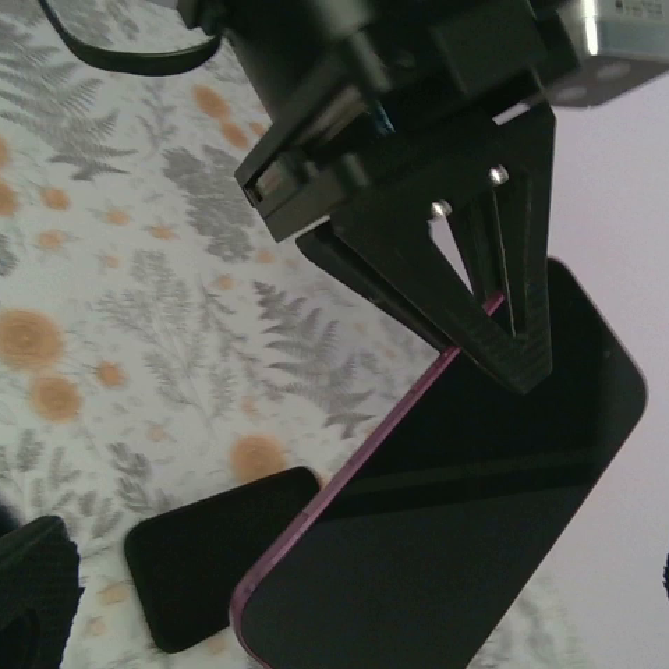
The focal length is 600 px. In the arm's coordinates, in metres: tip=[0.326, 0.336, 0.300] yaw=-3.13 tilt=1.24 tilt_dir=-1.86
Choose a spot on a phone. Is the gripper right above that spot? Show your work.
Phone: at (470, 474)
Going straight down, the gripper lands: below the picture
Error right in the picture ~ 0.065 m
Error up in the picture ~ 0.047 m
Picture right, in the arm's axes = (cos(yaw), sin(yaw)) = (cos(-3.13), sin(-3.13)) = (-1.000, -0.012)
Picture up, in the arm's axes = (-sin(yaw), cos(yaw)) = (0.012, -1.000)
Move = error right * picture right + error up * picture up = 0.065 * (-1.000, -0.012) + 0.047 * (0.012, -1.000) = (-0.064, -0.048) m
Goal = tip + move = (0.326, 0.336) + (-0.064, -0.048) = (0.262, 0.288) m
Distance to move = sqrt((-0.064)**2 + (-0.048)**2) = 0.080 m
Lined up (within 0.02 m)? 0.080 >= 0.02, so no
